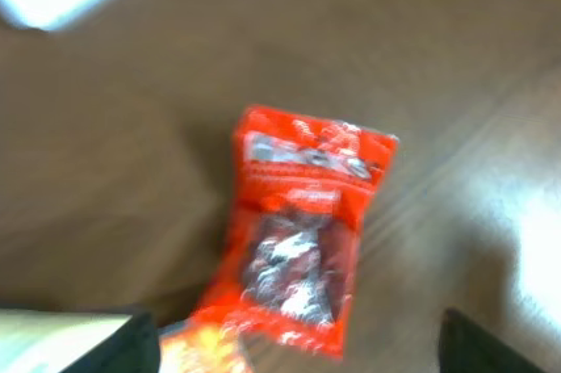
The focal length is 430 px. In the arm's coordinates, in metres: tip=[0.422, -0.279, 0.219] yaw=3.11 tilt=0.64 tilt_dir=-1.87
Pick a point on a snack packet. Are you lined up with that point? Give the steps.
Snack packet: pixel (314, 162)
Going straight down, the gripper lands at: (242, 278)
Gap right in the picture ≈ 0.046 m
Gap up in the picture ≈ 0.078 m
Picture right, in the arm's axes = (cos(yaw), sin(yaw)) = (cos(3.11), sin(3.11)) = (-1.000, 0.032)
Picture up, in the arm's axes = (-sin(yaw), cos(yaw)) = (-0.032, -1.000)
Move = gap right · picture right + gap up · picture up = 0.046 · (-1.000, 0.032) + 0.078 · (-0.032, -1.000) = (-0.048, -0.077) m
New position = tip + move = (0.422, -0.279) + (-0.048, -0.077) = (0.374, -0.356) m
Distance to move = √((-0.048)² + (-0.077)²) = 0.091 m
Lined up (within 0.02 m)? 0.091 ≥ 0.02, so no
